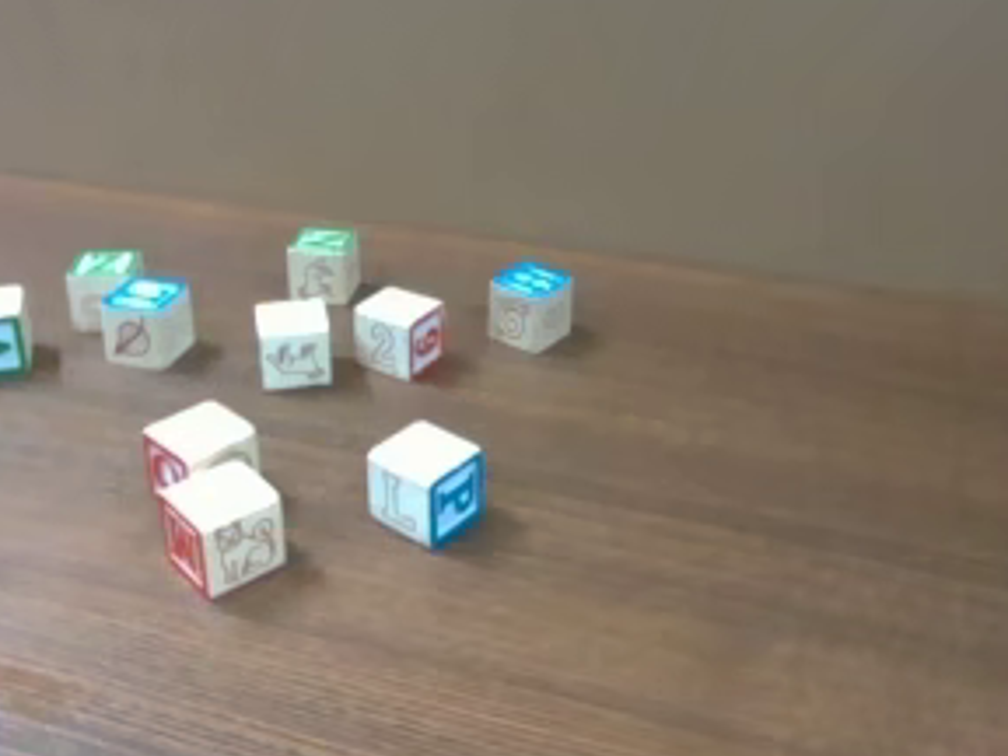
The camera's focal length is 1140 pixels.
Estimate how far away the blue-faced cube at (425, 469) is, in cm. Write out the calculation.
True span ≈ 4.3 cm
Endpoints: (425, 421), (425, 544)
Apparent span = 544 − 421 = 123 px
Distance from the camera = focal length × true span ÷ apparent span = 1140 × 4.3 ÷ 123 = 39.9 cm
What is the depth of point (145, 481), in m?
0.432
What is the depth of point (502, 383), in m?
0.511
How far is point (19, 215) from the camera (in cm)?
67.2
